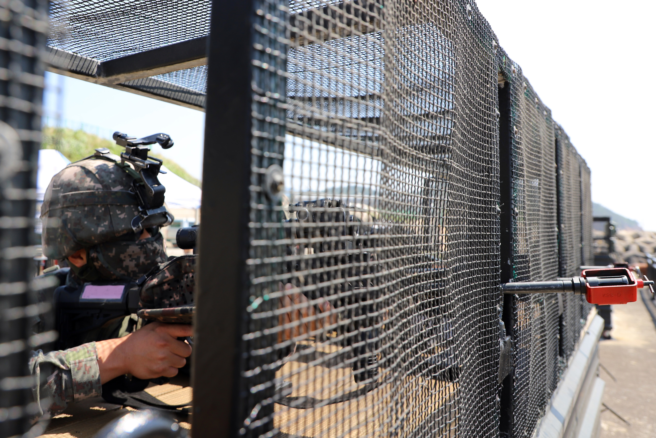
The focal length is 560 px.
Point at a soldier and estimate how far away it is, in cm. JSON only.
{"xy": [104, 255], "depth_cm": 123.8}
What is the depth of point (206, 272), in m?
0.583
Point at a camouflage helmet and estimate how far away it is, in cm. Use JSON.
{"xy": [89, 205], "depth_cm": 121.4}
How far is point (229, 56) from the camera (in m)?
0.582
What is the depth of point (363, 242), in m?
0.714
